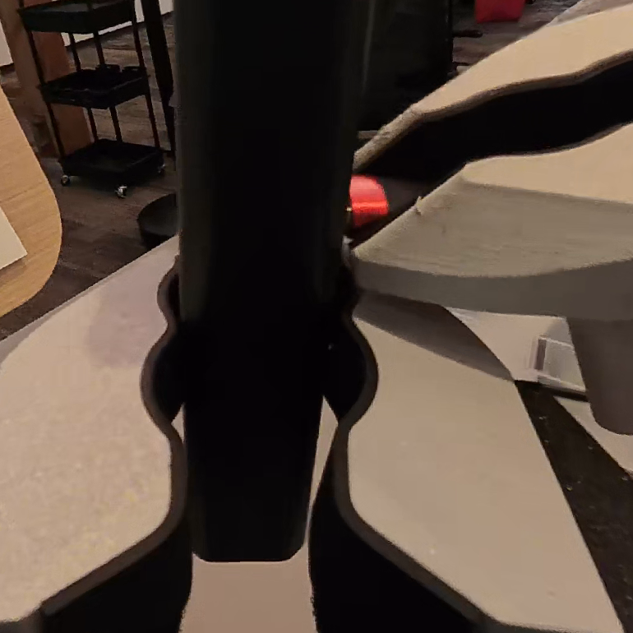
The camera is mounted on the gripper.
(1) Let me know the depth of pixel (x=159, y=41).
Solution: 187.5 cm
(2) Please tell me the depth of pixel (x=15, y=93) as seen from the camera.
Solution: 406.8 cm
(3) Tell me the distance from the camera to pixel (x=293, y=360).
Solution: 10.3 cm
(4) distance from pixel (x=159, y=41) to pixel (x=34, y=217)?
Solution: 173.2 cm
